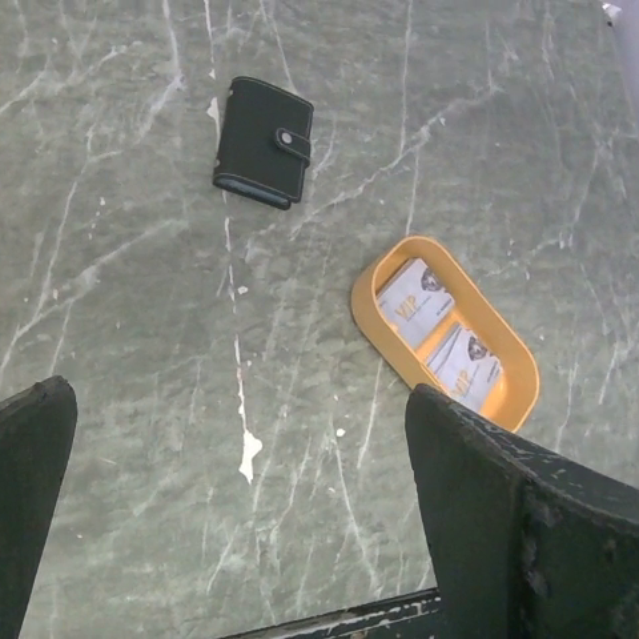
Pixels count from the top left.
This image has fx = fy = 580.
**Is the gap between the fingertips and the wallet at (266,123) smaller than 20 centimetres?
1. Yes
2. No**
2

